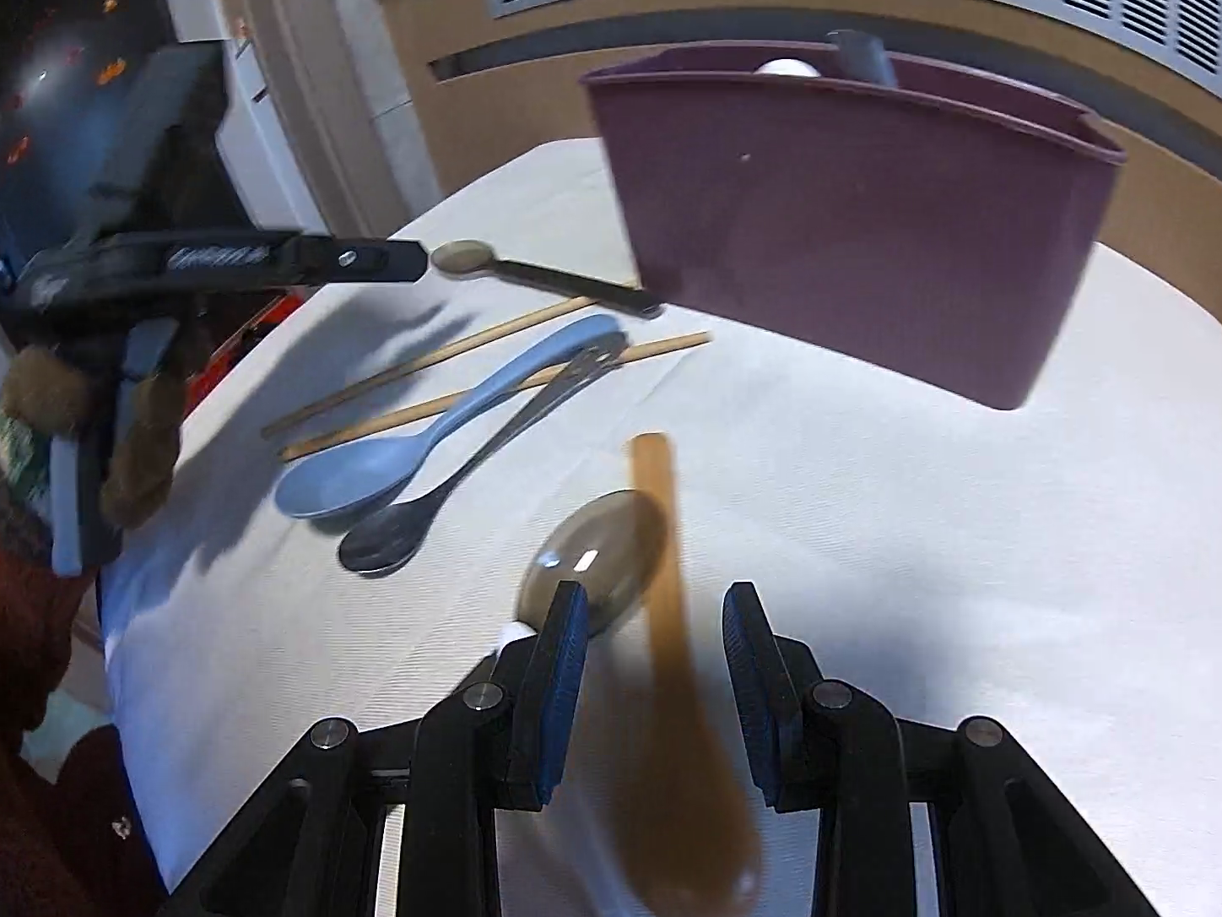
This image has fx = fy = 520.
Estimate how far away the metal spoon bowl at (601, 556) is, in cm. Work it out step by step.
Physical size ≈ 3.1 cm
Edge pixels: (546, 539), (645, 589)
Apparent size = √((645 - 546)² + (589 - 539)²) = 111 px
Distance = focal length × physical size / apparent size = 520 × 3.1 / 111 = 14.5 cm
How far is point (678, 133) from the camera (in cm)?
15.1
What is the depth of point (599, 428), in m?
0.181
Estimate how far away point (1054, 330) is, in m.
0.129
